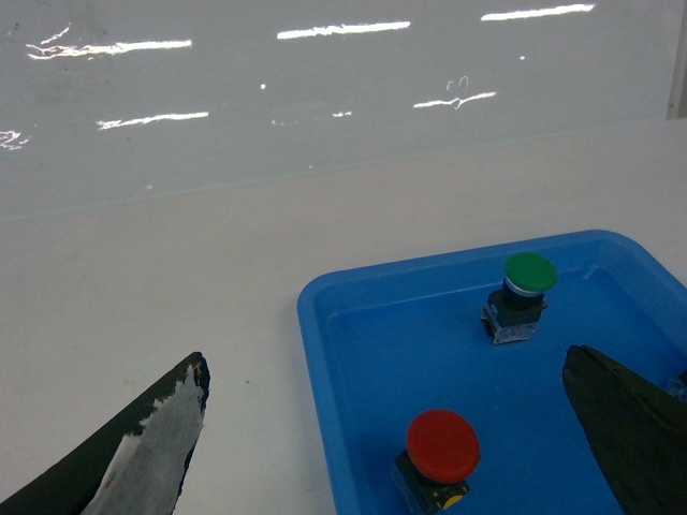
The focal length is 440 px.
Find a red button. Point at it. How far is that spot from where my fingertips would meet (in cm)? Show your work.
Where the fingertips would meet: pixel (392, 370), depth ≈ 10.0 cm
Red button: pixel (442, 442), depth ≈ 22.7 cm
Ahead = object depth − fingertip depth = 22.7 − 10.0 = 12.7 cm
Right of the fingertips ≈ 3.7 cm
Down from the fingertips ≈ 6.6 cm
Straight-line distance = √(ahead² + right² + down²) = √(12.7² + 3.7² + 6.6²) = 14.8 cm
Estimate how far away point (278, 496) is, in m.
0.280
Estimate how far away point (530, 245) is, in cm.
40.9
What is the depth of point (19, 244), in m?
0.459
